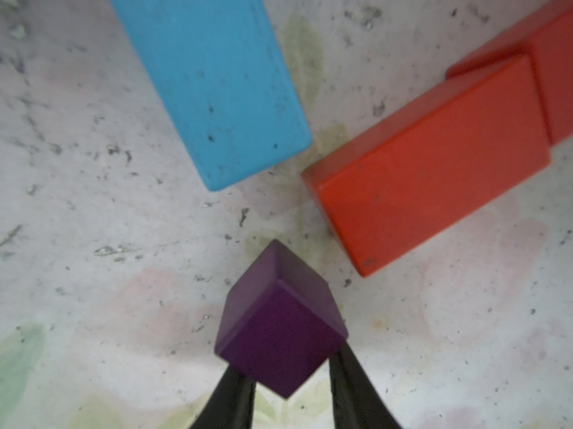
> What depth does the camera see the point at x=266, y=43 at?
Maybe 5.1 centimeters.
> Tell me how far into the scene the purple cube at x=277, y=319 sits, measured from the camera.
Depth: 6.8 centimeters.
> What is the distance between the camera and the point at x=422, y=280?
Somewhere near 10.4 centimeters.
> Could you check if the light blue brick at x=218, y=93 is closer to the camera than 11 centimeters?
yes
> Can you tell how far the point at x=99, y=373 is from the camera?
About 10.3 centimeters.
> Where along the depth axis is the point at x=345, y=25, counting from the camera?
Around 7.7 centimeters.
